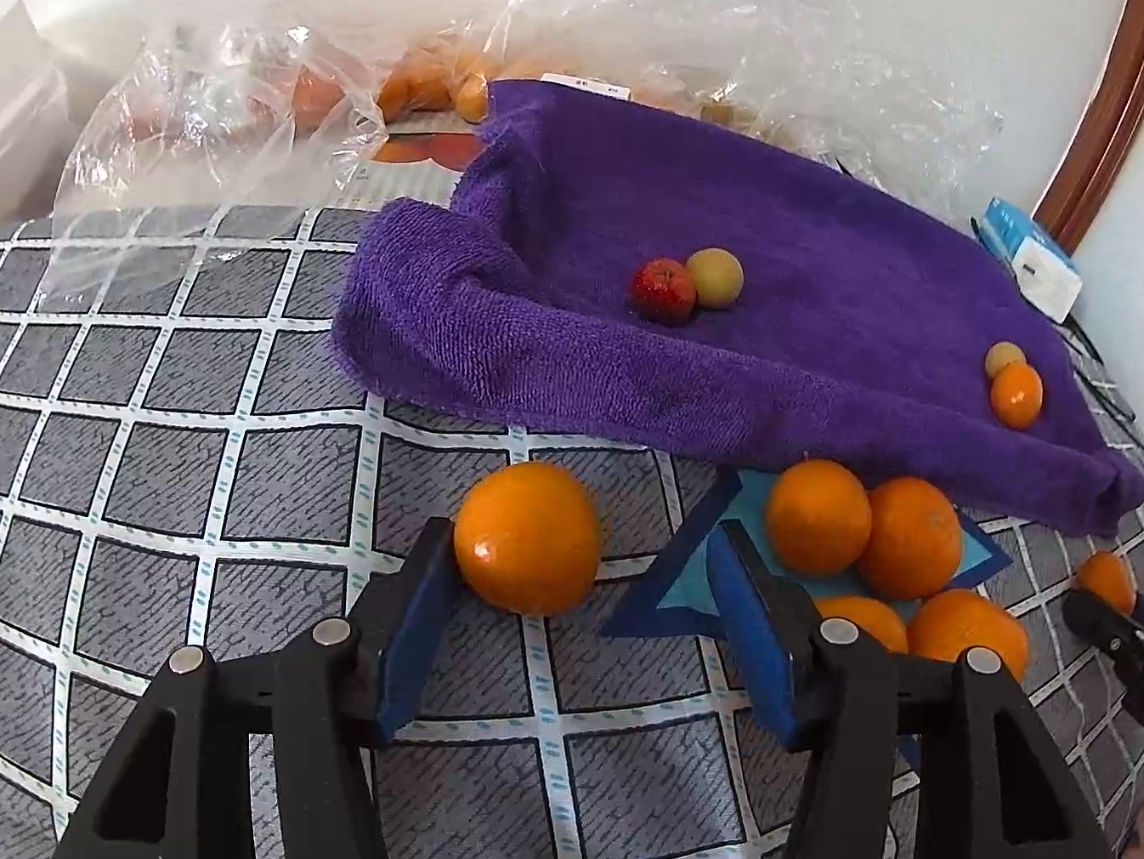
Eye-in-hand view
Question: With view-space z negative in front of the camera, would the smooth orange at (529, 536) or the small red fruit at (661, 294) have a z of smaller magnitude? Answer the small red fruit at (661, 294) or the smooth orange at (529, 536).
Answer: the smooth orange

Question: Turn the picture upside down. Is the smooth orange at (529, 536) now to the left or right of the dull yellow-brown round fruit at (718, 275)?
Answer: right

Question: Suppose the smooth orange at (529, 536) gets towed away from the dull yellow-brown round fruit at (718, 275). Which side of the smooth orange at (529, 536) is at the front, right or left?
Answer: left

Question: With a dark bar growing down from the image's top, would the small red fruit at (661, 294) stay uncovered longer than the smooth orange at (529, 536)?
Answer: no

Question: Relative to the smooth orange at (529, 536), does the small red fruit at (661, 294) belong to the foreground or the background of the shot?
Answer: the background

